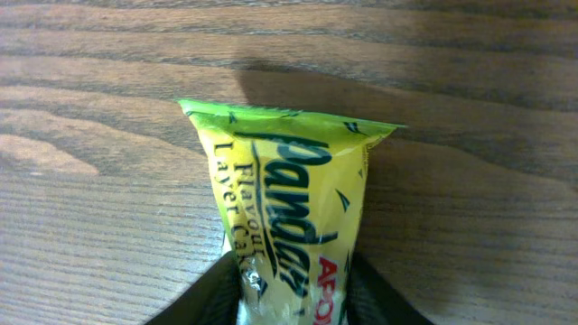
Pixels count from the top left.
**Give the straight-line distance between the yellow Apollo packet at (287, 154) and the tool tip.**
4.5 cm

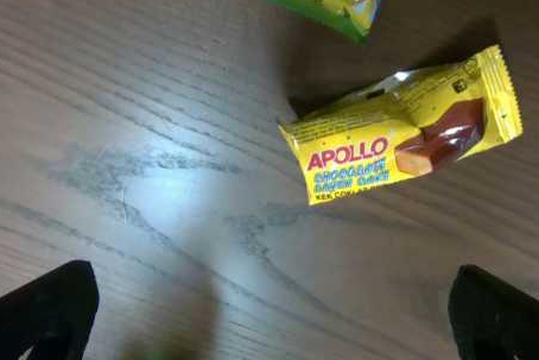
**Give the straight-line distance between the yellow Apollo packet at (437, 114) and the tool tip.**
12.3 cm

